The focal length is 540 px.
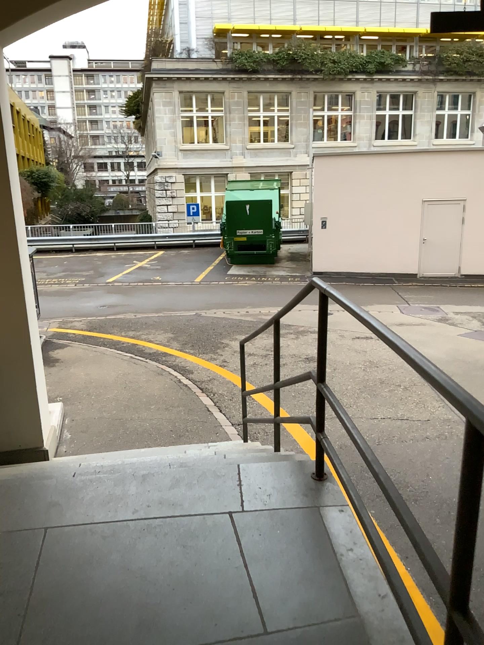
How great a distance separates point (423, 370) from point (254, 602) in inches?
42.9

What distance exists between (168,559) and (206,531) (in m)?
0.21

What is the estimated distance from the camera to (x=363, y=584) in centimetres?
183

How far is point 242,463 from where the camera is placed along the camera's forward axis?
2707 millimetres

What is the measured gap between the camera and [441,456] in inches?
181

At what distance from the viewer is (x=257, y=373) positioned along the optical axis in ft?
15.9

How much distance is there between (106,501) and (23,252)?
8.03 ft

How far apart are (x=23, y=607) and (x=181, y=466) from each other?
102 centimetres

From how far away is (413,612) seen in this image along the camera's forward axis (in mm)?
1495

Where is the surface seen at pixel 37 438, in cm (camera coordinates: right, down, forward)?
(-164, 99, 432)

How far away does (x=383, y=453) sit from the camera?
180 inches

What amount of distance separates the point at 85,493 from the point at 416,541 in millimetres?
1631

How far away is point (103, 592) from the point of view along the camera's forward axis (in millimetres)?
1837

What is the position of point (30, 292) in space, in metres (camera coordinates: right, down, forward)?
(-1.67, -0.18, 4.24)

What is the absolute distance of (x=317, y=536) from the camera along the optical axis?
2113 millimetres

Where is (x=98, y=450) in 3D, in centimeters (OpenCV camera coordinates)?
(-110, 105, 414)

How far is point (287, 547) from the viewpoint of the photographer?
2.05 metres
